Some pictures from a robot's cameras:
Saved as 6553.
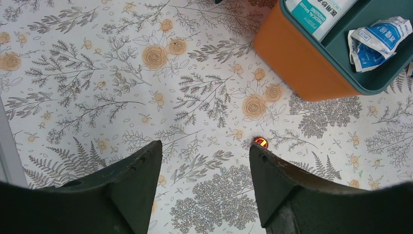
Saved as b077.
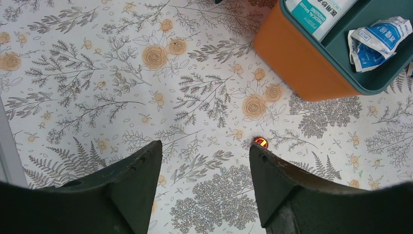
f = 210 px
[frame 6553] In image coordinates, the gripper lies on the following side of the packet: left.
